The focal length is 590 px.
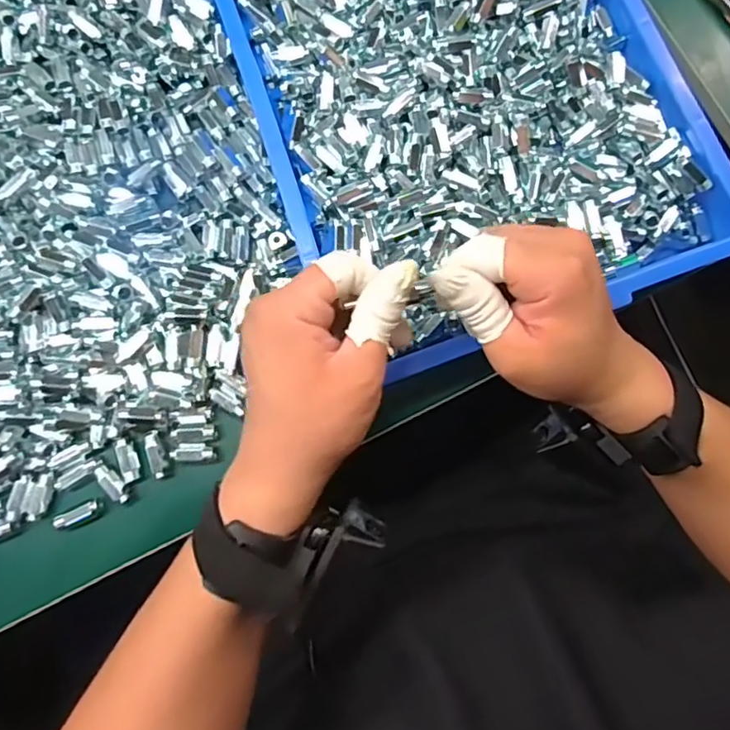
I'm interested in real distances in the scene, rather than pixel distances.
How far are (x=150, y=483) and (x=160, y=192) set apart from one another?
0.196 meters

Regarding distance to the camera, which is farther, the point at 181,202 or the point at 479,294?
the point at 181,202

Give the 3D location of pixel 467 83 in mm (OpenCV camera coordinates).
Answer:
(70, -193, 370)

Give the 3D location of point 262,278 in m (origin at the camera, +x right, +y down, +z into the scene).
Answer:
(-0.069, -0.062, 0.398)

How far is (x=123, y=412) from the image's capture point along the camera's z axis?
0.391m

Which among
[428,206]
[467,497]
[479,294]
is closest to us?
[479,294]

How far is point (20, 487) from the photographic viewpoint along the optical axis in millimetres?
402

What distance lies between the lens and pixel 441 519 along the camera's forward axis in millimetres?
525

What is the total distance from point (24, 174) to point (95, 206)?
50 millimetres

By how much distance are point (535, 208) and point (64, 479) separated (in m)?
0.353

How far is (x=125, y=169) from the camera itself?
0.398m

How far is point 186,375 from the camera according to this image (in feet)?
1.295

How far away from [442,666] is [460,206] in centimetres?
26.0

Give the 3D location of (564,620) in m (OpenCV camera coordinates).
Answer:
(0.113, 0.138, 0.359)

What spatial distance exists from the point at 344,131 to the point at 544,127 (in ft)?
0.471

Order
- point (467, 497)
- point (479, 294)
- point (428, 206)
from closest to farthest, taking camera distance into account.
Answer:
point (479, 294)
point (428, 206)
point (467, 497)

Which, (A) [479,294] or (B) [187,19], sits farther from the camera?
(B) [187,19]

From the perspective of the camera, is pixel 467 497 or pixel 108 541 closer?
pixel 108 541

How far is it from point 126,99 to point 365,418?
0.295m

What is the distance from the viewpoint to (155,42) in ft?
1.302

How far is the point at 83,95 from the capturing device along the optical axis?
1.316 ft

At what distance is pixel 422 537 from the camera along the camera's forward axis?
0.518 m

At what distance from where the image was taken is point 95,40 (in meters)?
0.399
